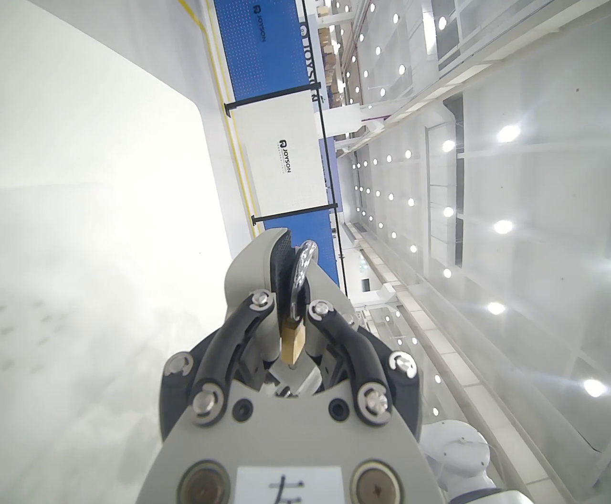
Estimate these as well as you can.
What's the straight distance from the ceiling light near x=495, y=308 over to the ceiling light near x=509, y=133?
107.3 inches.
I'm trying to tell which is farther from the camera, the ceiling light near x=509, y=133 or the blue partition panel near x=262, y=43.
The ceiling light.
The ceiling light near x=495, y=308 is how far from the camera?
145.3 inches.
